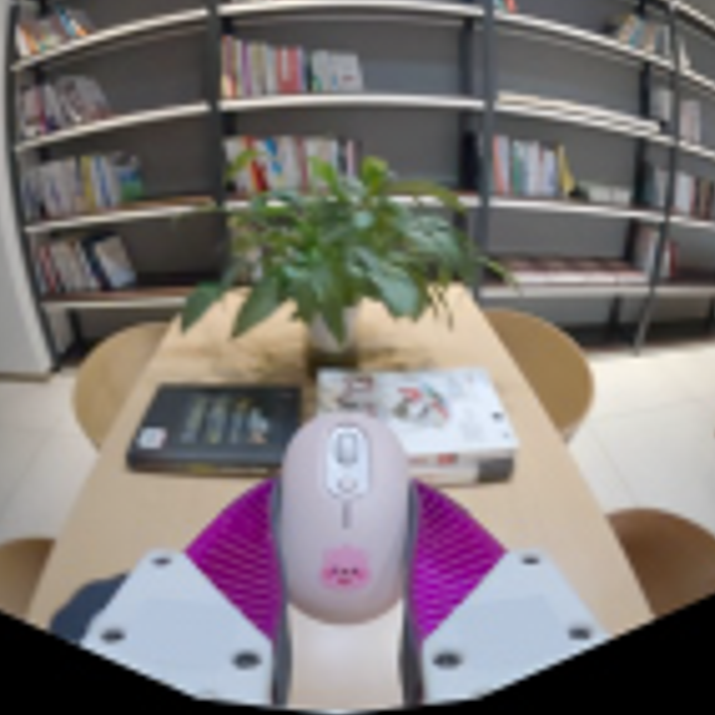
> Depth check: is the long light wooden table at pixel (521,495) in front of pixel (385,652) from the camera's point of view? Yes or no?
no
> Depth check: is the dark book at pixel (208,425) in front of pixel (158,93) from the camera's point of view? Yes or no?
yes
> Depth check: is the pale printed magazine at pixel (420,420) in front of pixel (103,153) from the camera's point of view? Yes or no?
yes
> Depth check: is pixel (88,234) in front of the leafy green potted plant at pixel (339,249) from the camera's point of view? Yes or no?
no
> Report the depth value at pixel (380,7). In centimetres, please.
The estimated depth of pixel (380,7) from the camera is 134 cm.
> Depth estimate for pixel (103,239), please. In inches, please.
The range from the camera to pixel (103,239) is 75 in.
